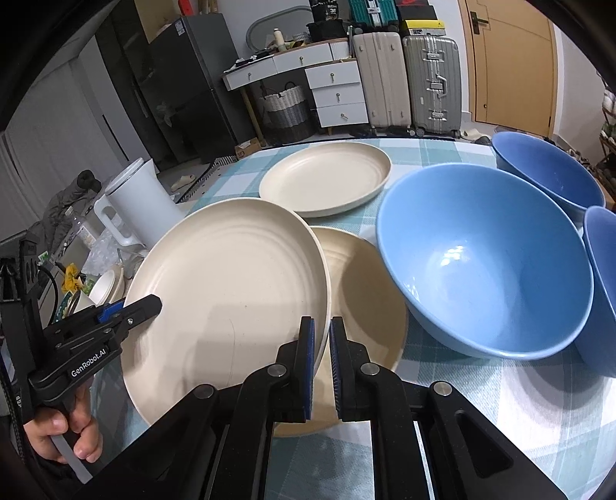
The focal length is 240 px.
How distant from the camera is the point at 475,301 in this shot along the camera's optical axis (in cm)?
19.1

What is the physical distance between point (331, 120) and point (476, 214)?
5.831 feet

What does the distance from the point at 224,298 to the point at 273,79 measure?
7.555 ft

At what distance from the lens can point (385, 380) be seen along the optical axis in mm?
69

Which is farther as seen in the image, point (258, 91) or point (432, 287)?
point (258, 91)

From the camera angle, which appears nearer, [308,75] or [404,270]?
[404,270]

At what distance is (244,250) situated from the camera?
0.202 m

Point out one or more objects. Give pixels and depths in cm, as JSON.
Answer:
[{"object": "empty blue bowl", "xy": [485, 261], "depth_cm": 20.0}]

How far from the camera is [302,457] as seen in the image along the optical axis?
146mm

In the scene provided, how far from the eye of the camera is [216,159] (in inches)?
80.28

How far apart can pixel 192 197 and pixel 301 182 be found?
1.657 metres

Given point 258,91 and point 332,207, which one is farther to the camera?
point 258,91

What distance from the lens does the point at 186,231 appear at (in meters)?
0.217

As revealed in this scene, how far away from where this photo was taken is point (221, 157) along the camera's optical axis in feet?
6.672

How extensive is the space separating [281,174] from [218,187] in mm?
180

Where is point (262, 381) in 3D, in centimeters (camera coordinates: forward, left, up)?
(6.8, 1.8, -3.7)

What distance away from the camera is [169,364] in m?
0.153

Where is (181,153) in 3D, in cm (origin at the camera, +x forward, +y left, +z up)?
(216.9, 160.1, 131.2)
